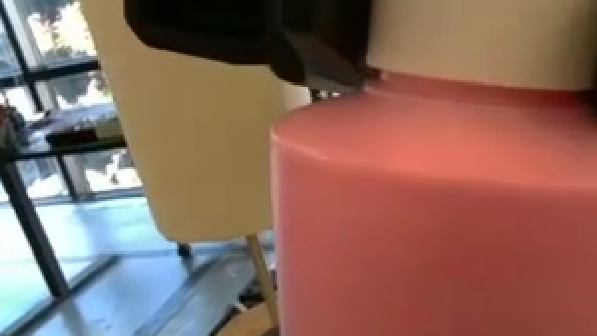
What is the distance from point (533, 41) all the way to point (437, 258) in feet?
0.077

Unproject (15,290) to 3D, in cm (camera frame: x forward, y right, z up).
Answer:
(318.9, -134.1, -59.0)

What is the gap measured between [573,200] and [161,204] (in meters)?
0.513

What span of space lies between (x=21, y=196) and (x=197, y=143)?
2.554 m

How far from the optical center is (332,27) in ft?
0.226

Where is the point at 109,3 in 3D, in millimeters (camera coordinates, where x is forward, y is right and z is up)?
(500, -135, 118)

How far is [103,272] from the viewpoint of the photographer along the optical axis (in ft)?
10.506

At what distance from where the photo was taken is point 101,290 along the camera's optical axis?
300.4 cm

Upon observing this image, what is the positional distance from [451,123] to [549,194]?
1.2 cm

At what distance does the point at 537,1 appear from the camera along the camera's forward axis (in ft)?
0.205

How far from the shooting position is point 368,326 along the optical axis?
0.210ft

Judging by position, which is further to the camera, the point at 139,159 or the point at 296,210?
the point at 139,159

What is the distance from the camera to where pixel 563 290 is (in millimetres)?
59

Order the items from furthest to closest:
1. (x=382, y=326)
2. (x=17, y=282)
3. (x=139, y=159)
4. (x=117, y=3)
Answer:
(x=17, y=282)
(x=139, y=159)
(x=117, y=3)
(x=382, y=326)

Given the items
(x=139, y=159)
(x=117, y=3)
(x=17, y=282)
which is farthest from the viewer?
(x=17, y=282)

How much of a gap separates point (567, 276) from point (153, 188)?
51.2 cm

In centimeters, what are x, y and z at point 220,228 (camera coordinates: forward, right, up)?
(53.1, -6.2, -4.9)

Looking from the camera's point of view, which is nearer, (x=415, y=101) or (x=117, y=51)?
(x=415, y=101)

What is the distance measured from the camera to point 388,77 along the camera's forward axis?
0.230 feet

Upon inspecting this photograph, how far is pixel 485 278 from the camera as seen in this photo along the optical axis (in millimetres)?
59

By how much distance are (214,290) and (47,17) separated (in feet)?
6.887

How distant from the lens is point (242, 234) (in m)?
0.529

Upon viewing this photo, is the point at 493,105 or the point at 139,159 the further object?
the point at 139,159
